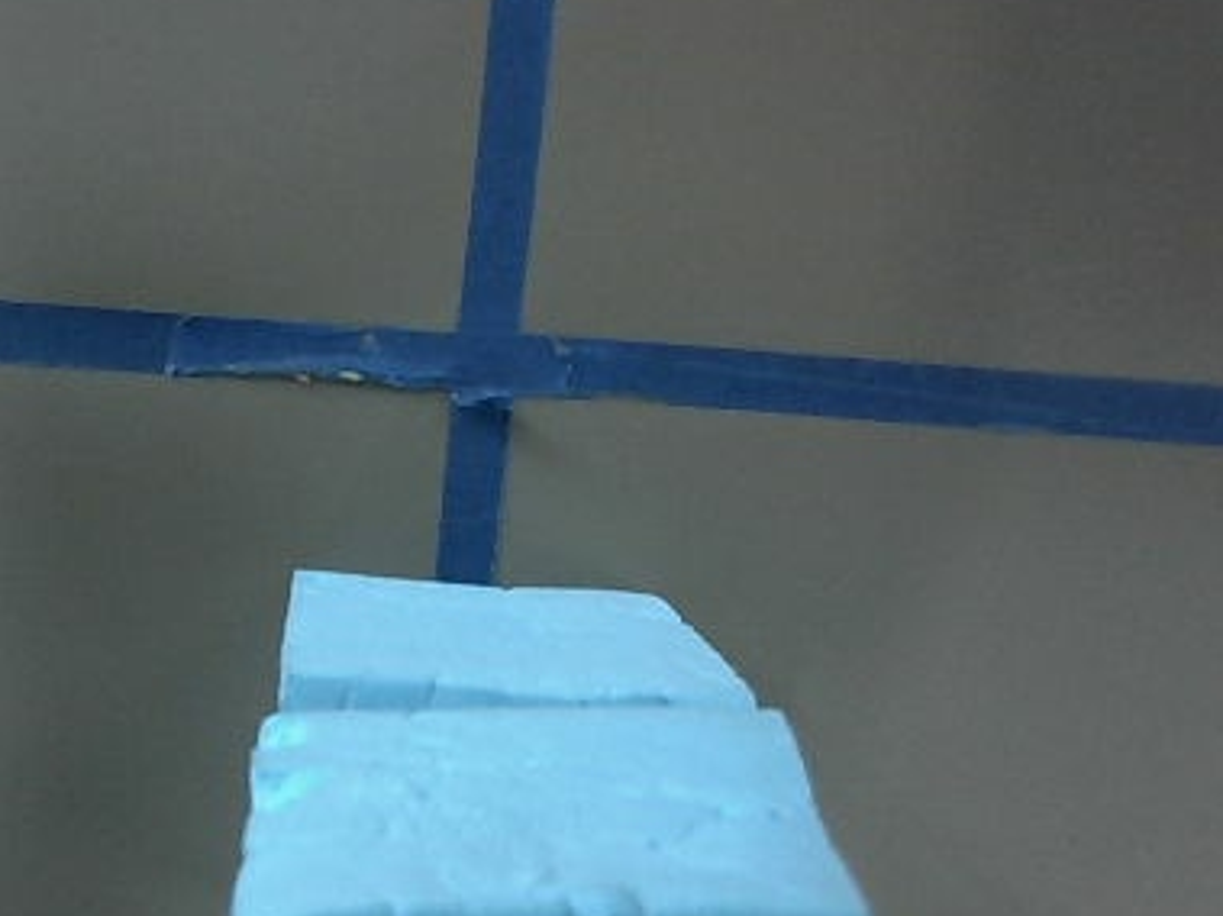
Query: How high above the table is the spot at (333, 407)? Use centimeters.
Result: 0.0 cm
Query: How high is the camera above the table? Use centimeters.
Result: 23.9 cm
